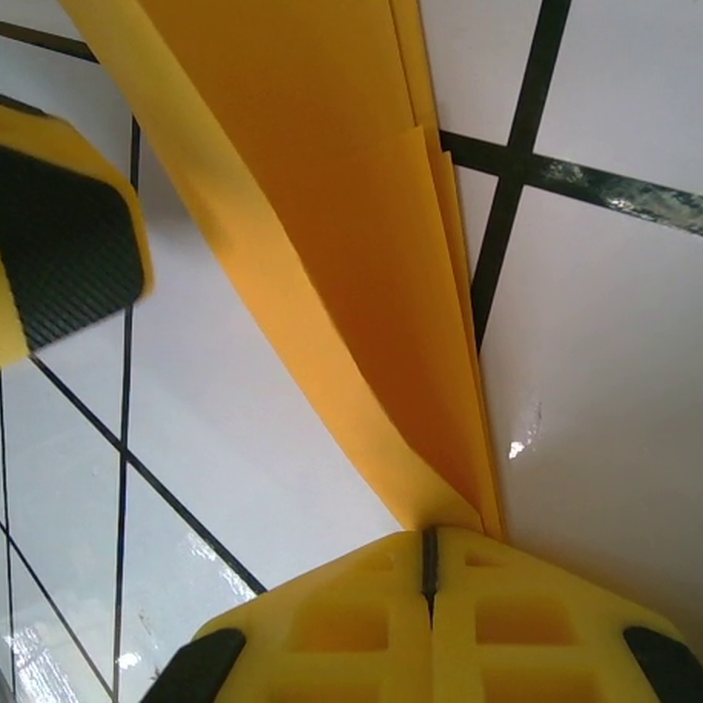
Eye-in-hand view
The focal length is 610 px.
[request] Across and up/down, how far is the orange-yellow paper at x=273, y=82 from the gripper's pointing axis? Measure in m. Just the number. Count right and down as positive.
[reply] [-0.022, -0.067]
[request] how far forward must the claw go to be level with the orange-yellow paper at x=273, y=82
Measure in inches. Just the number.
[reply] 0.9
